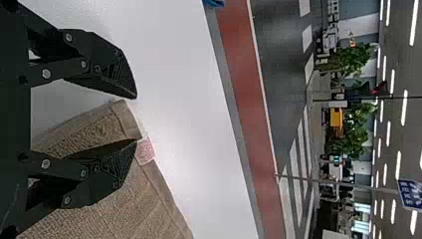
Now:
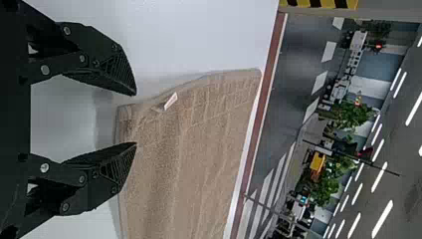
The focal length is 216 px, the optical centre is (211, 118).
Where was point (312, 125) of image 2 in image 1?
[316, 83]
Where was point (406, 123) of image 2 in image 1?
[410, 44]
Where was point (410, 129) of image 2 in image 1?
[416, 49]
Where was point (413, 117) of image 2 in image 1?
[416, 33]
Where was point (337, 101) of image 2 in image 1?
[332, 50]
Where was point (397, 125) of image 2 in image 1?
[401, 49]
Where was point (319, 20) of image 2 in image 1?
out of view
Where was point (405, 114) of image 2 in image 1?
[405, 34]
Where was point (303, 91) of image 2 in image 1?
[293, 53]
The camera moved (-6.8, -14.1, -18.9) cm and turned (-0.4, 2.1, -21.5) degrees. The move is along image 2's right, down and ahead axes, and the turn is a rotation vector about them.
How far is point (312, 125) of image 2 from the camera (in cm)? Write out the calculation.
Match in image 1: (316, 83)
Lens distortion: small
Corrected for the turn = (316, 83) rotated by (0.4, -2.1, 21.5) degrees = (312, 121)
Parallax in y = 121 - 125 = -4 px, too small to triangulate
Depth by eye ≈ 782.5 cm
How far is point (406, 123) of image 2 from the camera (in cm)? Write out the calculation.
Match in image 1: (410, 44)
Lens distortion: small
Corrected for the turn = (410, 44) rotated by (0.4, -2.1, 21.5) degrees = (409, 119)
Parallax in y = 119 - 123 = -4 px, too small to triangulate
Depth by eye ≈ 679.0 cm
